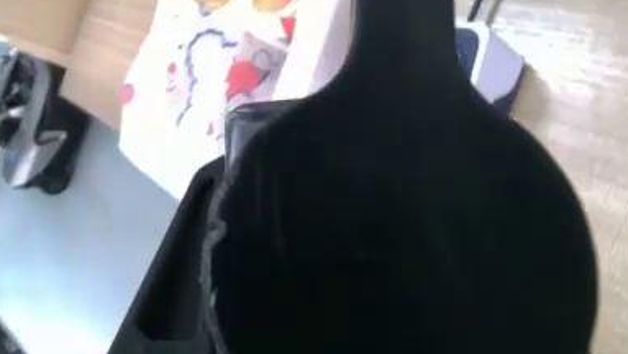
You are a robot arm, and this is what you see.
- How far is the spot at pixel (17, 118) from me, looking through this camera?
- Approximately 1.90 meters.
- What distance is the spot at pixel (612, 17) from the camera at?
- Looks like 0.35 meters.
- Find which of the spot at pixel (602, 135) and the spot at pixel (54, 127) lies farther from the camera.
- Looks like the spot at pixel (54, 127).
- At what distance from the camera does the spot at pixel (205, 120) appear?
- It's 0.50 meters away.
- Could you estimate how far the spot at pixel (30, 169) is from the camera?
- Depth: 1.82 meters.
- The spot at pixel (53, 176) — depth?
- Somewhere near 2.03 meters.
